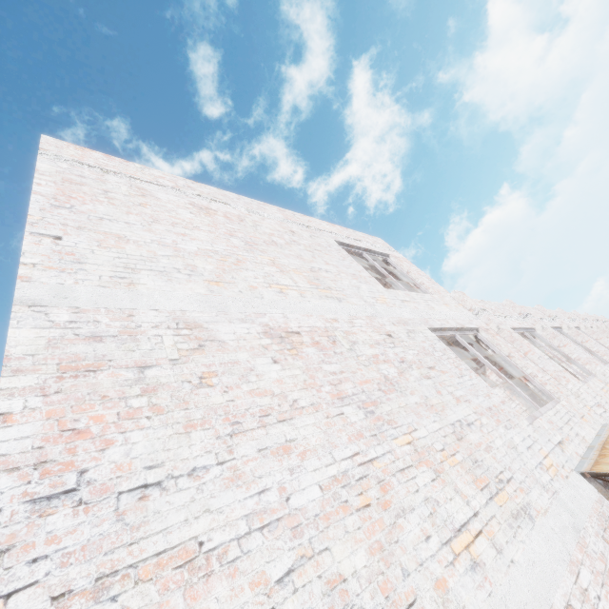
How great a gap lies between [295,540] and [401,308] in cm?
498

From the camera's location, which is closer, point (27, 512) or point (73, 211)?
point (27, 512)

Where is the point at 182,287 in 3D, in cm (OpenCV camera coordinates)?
(-142, -19, 353)

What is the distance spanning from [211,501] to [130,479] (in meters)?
0.50

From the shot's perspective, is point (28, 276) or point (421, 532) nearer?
point (421, 532)

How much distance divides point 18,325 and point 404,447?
11.4ft

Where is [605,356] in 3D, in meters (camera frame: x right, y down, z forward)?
(12.73, 2.19, 12.87)

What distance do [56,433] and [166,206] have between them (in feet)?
13.6

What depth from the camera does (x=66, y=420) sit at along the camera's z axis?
1910mm

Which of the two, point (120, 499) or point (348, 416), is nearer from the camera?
point (120, 499)

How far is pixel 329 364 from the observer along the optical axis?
362 cm

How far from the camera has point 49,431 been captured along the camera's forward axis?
1821 millimetres

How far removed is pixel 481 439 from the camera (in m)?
3.79

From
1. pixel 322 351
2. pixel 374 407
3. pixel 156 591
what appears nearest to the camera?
pixel 156 591

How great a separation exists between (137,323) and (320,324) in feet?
7.55

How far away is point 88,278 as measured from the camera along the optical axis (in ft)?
9.76

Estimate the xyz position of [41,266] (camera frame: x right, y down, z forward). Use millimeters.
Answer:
(-2440, -349, 2824)

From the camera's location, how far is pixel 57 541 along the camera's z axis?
148 cm

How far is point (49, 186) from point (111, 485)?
4.10 meters

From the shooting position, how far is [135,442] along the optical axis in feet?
6.53

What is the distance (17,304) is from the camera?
2.41m

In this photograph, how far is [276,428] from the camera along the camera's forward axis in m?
2.56

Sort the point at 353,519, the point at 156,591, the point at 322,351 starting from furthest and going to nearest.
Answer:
the point at 322,351 → the point at 353,519 → the point at 156,591
